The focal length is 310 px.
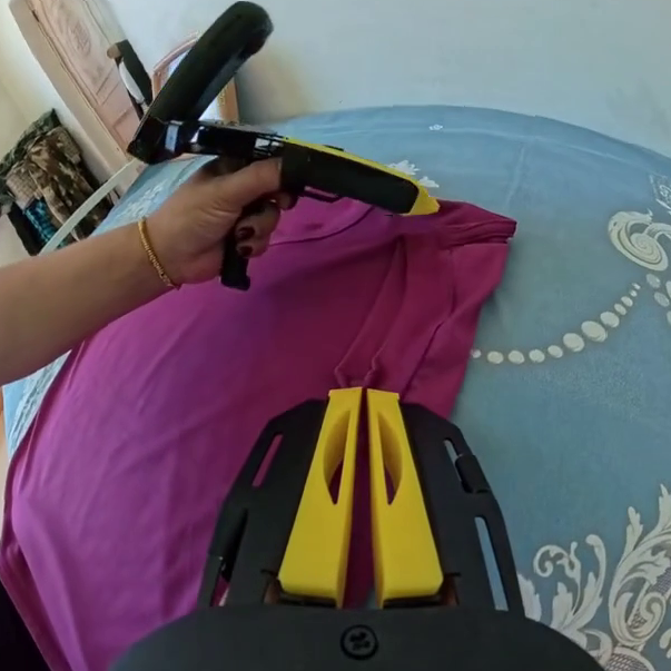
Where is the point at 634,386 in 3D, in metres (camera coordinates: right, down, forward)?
(0.197, 0.022, 0.147)

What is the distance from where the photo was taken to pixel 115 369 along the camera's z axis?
33.2cm

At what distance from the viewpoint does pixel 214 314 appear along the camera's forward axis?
0.316 m

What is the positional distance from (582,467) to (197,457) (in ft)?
0.870

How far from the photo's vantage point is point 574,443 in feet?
0.467

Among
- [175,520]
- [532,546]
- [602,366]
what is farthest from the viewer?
[175,520]

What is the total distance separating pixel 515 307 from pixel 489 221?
0.094 metres

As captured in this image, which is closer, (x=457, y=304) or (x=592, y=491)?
(x=592, y=491)

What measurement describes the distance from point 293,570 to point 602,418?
0.642ft

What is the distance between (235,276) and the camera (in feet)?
0.816

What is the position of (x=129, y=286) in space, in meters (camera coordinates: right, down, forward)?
(-0.165, -0.046, 0.225)

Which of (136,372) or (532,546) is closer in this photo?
(532,546)

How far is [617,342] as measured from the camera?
0.169 m

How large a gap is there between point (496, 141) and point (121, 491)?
615 millimetres

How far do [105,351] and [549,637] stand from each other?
1.616 feet

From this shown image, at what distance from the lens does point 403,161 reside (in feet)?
1.310

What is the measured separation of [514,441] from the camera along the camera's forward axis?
15.7 cm

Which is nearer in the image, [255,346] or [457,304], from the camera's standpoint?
[457,304]

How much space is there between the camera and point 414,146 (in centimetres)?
42.3

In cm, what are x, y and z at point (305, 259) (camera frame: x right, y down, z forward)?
(-3.1, -7.8, 32.0)

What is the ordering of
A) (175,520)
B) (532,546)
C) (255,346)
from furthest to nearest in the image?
1. (255,346)
2. (175,520)
3. (532,546)

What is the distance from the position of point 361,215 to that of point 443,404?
0.752 feet

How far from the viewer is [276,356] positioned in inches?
9.96
